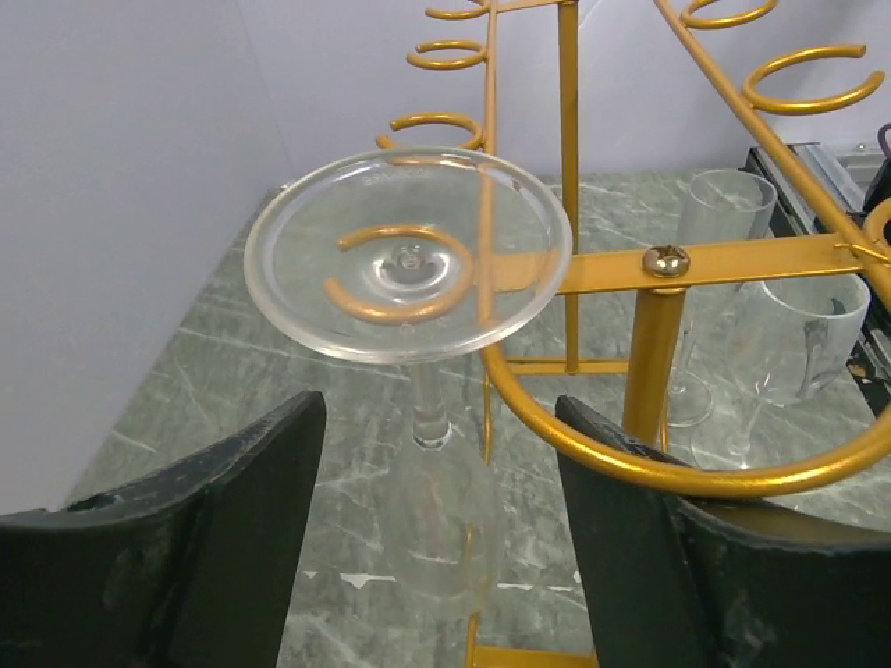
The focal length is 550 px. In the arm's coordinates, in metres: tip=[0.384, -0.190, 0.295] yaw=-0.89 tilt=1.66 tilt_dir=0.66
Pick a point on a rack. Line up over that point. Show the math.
Rack: pixel (852, 249)
Where the gripper would land: (448, 406)
Gap right in the image ~ 0.086 m
Gap up in the image ~ -0.004 m
Image right, in the arm's axes = (cos(yaw), sin(yaw)) = (cos(-0.89), sin(-0.89)) = (0.629, -0.777)
Image up, in the arm's axes = (-sin(yaw), cos(yaw)) = (0.777, 0.629)
Move = gap right * image right + gap up * image up = 0.086 * (0.629, -0.777) + (-0.004) * (0.777, 0.629) = (0.051, -0.069) m
Target = tip + move = (0.384, -0.190) + (0.051, -0.069) = (0.435, -0.259) m
Length of the move = sqrt(0.051**2 + (-0.069)**2) = 0.086 m
Lined up before the move (within 0.02 m)? 0.086 >= 0.02, so no
